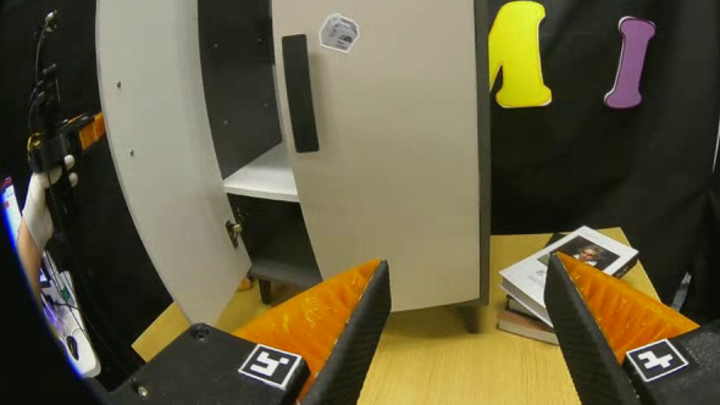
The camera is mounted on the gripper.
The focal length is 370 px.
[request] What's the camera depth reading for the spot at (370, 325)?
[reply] About 126 mm.
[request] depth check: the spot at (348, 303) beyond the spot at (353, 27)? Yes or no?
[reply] No.
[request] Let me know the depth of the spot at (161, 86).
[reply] About 500 mm.
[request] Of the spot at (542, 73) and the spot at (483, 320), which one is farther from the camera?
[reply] The spot at (542, 73).
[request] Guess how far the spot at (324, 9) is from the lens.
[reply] About 403 mm.
